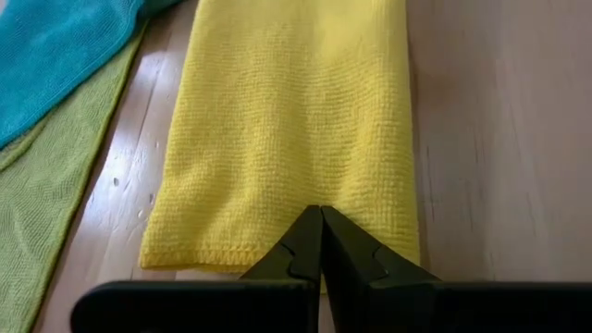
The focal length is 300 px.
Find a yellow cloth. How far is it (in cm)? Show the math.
Position in the image: (290, 134)
Edges: (169, 135), (411, 135)
Size in pixels = 411 − 169 = 242 px
True size ≈ 9.3 cm
Distance from the camera = focal length × true size ÷ size in pixels = 300 × 9.3 ÷ 242 = 11.5 cm
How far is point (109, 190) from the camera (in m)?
0.15
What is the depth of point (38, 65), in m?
0.21
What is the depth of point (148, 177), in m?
0.14
